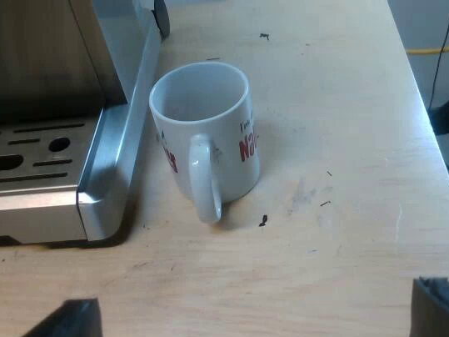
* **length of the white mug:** 4.8 inches
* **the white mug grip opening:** 2.9 inches
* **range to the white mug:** 17.9 inches
